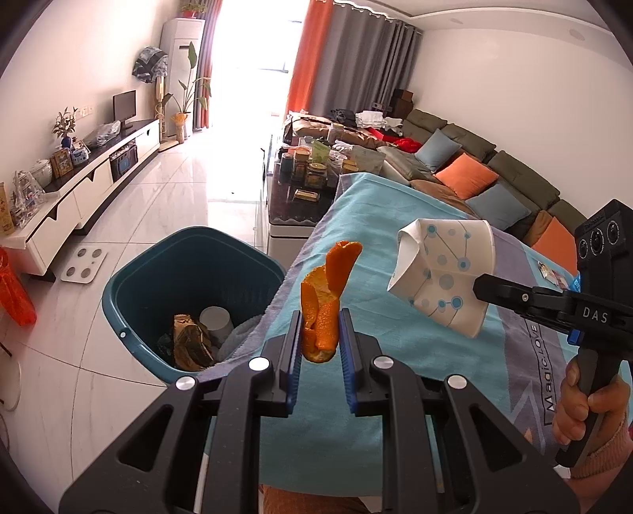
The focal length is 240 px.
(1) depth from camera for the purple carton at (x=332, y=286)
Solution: I can't find the purple carton in this picture.
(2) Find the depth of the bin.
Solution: ~0.218 meters
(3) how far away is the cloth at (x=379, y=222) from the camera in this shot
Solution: ~0.322 meters
